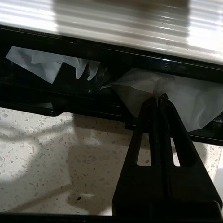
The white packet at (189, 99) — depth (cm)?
Approximately 12.2 cm.

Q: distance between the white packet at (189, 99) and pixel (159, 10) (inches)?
Approximately 2.2 in.

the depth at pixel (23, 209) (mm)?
Maybe 216 mm.

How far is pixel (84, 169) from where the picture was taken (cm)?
About 19.8 cm from the camera.

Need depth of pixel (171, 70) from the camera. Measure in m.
Approximately 0.103 m.

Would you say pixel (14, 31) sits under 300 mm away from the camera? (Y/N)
Y

